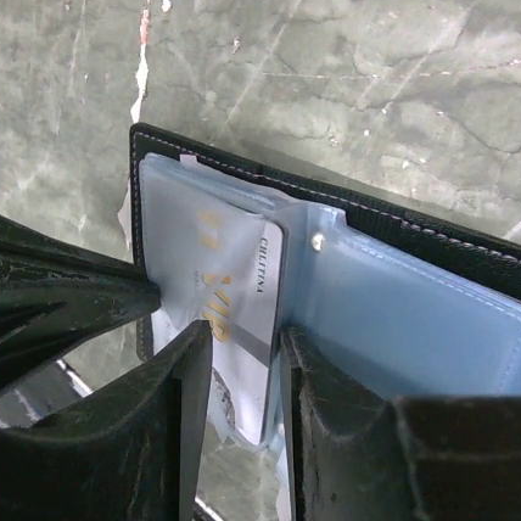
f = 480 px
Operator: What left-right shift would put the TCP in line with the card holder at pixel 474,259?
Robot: My estimate is 2.0 inches to the right.
